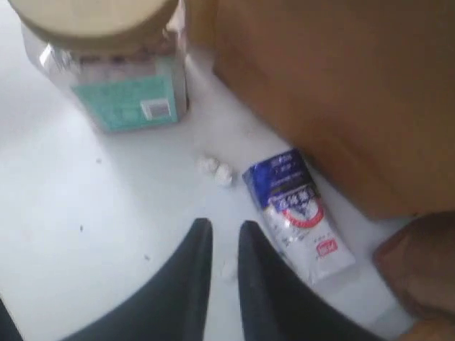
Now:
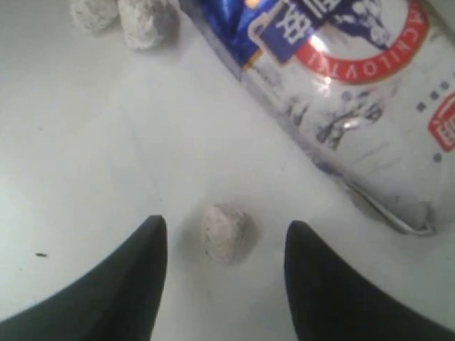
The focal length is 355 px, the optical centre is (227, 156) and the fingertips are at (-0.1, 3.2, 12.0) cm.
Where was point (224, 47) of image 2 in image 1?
[257, 200]
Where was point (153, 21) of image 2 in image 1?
[231, 179]
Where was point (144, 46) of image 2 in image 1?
[224, 185]
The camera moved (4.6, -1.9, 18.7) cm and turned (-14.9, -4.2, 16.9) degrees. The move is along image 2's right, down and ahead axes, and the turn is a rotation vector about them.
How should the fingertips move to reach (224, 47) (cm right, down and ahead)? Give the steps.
Match in image 1: (257, 200)
Lens distortion: small
Corrected for the turn = (257, 200) rotated by (14.9, 4.2, -16.9) degrees = (281, 94)
Parallax in x = 281 − 224 = 57 px
Pixels from centre = 281 − 227 = 54 px
Depth = (focal length × move right − pixels from centre × move ahead) ÷ parallax = (355 × 4.6 − 54 × 18.7) ÷ 57 = (1633 − 1009.8) ÷ 57 = 623.2 ÷ 57 = 10.9 cm
Right of the camera = (x − centre x) × depth ÷ focal length = (224 − 227) × 10.9 ÷ 355 = -0.1 cm
Down from the camera = (y − centre y) × depth ÷ focal length = (47 − 156) × 10.9 ÷ 355 = -3.3 cm
Offset = (right, down, depth) − fingertips = (-0.1, -3.3, 10.9) − (-0.1, 3.2, 12.0) = (0.0, -6.5, -1.1) cm
Between the fingers? no
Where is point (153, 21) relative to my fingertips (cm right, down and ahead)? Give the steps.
Match in image 1: (231, 179)
Lens distortion: small
Corrected for the turn = (231, 179) rotated by (14.9, 4.2, -16.9) degrees = (250, 81)
Parallax in x = 250 − 153 = 97 px
Pixels from centre = 250 − 227 = 23 px
Depth = (focal length × move right − pixels from centre × move ahead) ÷ parallax = (355 × 4.6 − 23 × 18.7) ÷ 97 = (1633 − 430.1) ÷ 97 = 1202.9 ÷ 97 = 12.4 cm
Right of the camera = (x − centre x) × depth ÷ focal length = (153 − 227) × 12.4 ÷ 355 = -2.6 cm
Down from the camera = (y − centre y) × depth ÷ focal length = (21 − 156) × 12.4 ÷ 355 = -4.7 cm
Offset = (right, down, depth) − fingertips = (-2.6, -4.7, 12.4) − (-0.1, 3.2, 12.0) = (-2.5, -7.9, 0.4) cm
Between the fingers? no
